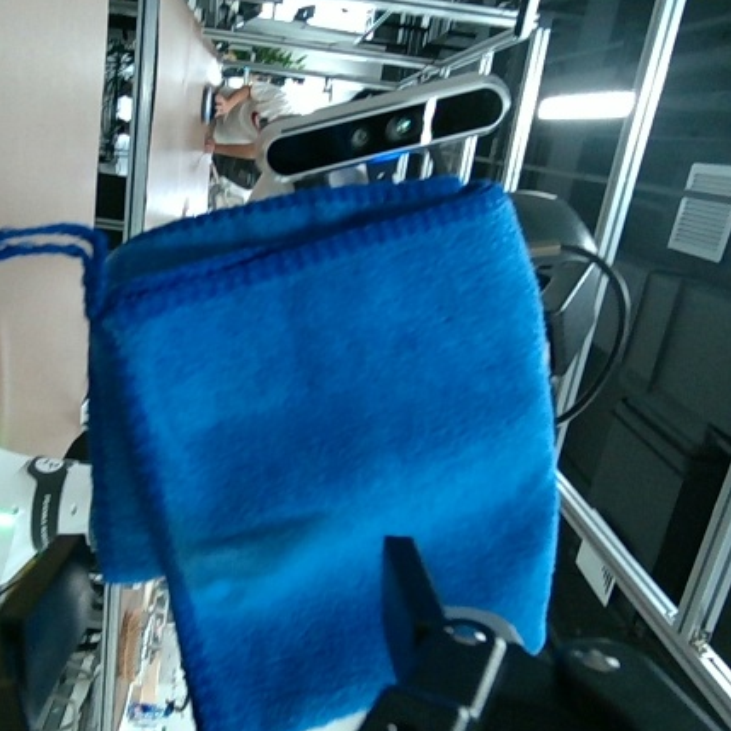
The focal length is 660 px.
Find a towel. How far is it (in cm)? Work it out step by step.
Pixel: (317, 360)
Endpoints: (93, 485), (553, 437)
Size in the image = √((553 - 93)² + (485 - 437)²) = 462 px
Real size ≈ 11.3 cm
Distance = focal length · real size / size in the image = 660 · 11.3 / 462 = 16.1 cm
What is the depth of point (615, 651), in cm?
10.3
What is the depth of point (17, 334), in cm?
106.7
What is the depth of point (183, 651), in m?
0.15
